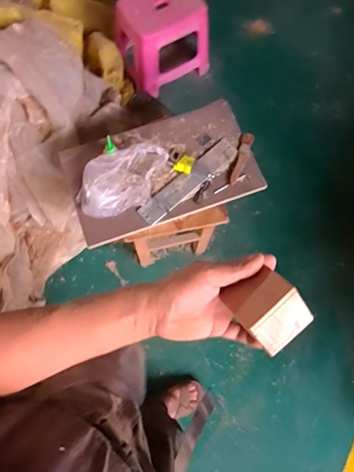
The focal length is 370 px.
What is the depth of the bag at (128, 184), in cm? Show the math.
Edges: (79, 191), (165, 163)
Physical size across the line of sight ~ 24.8 cm
Size in pixels = sqrt((165 - 79)**2 + (191 - 163)**2) = 90 px
Distance = focal length * physical size / size in pixels = 370 * 24.8 / 90 = 102.0 cm
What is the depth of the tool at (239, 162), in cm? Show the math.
Edges: (246, 132), (232, 185)
Physical size across the line of sight ~ 15.5 cm
Size in pixels = sqrt((246 - 232)**2 + (185 - 132)**2) = 55 px
Distance = focal length * physical size / size in pixels = 370 * 15.5 / 55 = 104.3 cm
